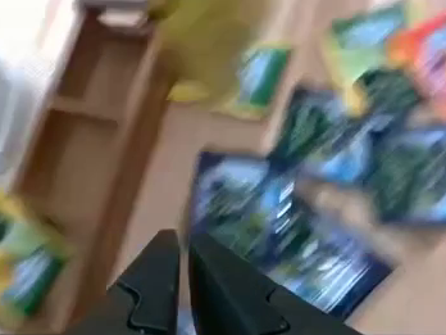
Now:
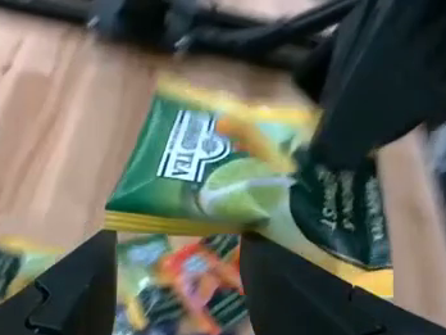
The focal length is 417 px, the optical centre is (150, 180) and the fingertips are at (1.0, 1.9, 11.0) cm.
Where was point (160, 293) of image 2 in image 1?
[389, 77]
